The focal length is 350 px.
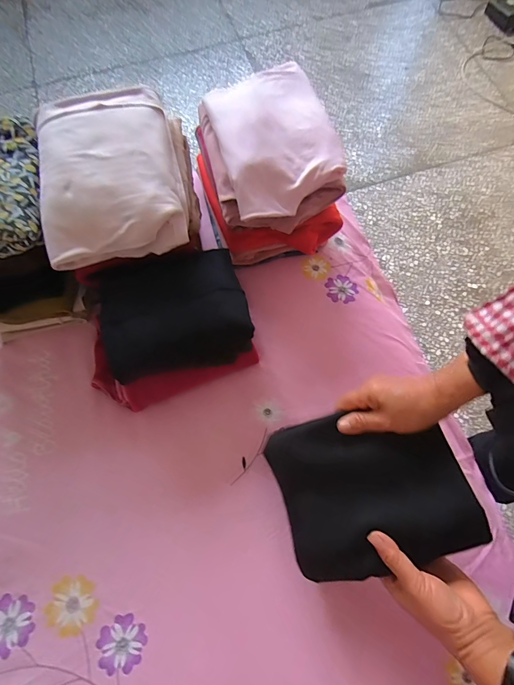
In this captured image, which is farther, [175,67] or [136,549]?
[175,67]

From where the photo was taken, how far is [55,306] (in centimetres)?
56.0

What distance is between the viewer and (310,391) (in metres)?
0.555

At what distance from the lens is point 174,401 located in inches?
22.13

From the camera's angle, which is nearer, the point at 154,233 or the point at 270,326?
the point at 154,233

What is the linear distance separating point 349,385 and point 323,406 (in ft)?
0.179

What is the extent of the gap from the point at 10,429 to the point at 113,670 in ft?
1.178

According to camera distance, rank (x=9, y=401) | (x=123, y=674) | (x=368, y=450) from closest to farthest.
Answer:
1. (x=368, y=450)
2. (x=123, y=674)
3. (x=9, y=401)

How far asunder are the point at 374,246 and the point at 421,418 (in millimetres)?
1034

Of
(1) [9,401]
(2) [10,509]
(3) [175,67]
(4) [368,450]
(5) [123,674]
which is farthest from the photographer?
(3) [175,67]

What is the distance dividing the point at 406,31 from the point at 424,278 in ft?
4.060

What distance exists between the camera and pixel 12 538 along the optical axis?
490 millimetres

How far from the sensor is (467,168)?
4.460 feet

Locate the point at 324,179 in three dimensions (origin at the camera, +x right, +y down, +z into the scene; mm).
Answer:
(93, -225, 480)

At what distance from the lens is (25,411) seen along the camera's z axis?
0.549 m

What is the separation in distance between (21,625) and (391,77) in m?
2.044

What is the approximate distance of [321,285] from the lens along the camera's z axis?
623 millimetres

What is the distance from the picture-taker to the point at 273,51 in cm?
152.3

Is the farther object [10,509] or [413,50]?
[413,50]

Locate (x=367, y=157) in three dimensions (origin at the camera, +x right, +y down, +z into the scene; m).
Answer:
(0.441, -0.738, 1.387)

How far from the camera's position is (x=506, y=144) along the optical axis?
4.540ft

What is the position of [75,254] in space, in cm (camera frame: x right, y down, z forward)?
(-23.7, -11.5, 45.7)

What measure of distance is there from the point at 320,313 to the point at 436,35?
5.862 ft
